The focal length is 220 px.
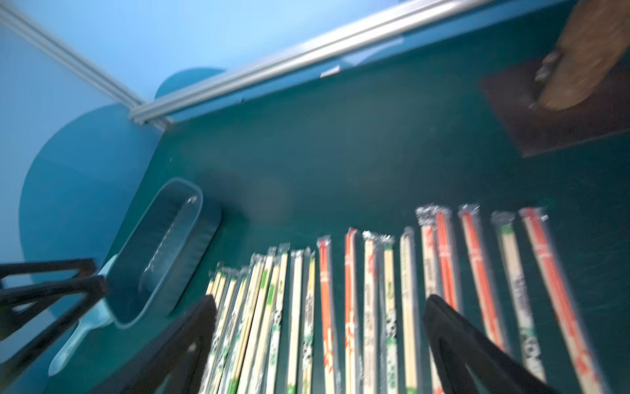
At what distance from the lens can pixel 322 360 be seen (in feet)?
0.936

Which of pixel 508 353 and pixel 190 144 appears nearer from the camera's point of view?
pixel 508 353

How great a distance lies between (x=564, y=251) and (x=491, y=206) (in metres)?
0.075

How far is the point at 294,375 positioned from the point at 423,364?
0.161 metres

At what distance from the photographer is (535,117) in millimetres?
297

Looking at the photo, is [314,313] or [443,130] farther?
[443,130]

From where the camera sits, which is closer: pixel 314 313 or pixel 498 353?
pixel 498 353

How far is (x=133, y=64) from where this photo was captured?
0.613 metres

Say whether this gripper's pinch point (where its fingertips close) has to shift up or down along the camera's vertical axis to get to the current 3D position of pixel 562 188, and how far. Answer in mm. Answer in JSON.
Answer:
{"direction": "up", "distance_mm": 51}

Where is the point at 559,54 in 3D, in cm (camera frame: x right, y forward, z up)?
(28.0, 25.0, 14.3)

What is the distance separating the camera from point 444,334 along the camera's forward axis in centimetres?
8.5

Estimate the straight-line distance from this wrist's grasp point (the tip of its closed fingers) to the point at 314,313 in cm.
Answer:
24.5

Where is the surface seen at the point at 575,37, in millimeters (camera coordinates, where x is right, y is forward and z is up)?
(268, 225, 145)

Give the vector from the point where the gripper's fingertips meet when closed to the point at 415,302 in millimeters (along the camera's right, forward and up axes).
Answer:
(123, 173, -78)

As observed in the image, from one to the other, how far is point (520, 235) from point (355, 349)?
23.2cm

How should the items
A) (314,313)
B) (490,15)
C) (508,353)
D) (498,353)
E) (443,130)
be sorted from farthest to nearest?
(490,15)
(443,130)
(314,313)
(508,353)
(498,353)

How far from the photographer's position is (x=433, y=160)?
33.2cm

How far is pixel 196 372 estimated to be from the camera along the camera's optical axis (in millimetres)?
86

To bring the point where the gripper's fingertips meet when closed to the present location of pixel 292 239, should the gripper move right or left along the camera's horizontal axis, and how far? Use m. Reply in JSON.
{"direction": "left", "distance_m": 0.037}

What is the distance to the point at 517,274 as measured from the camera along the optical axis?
24.1cm

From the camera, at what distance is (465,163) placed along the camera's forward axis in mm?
312

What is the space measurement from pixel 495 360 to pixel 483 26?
51.7cm

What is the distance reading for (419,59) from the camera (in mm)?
422

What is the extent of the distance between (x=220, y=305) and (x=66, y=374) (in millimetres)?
410

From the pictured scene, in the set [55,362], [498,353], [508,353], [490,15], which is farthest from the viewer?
[55,362]

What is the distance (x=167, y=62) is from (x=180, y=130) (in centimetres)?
18.5

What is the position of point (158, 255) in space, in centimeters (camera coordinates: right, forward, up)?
(-35.2, 49.9, -14.0)
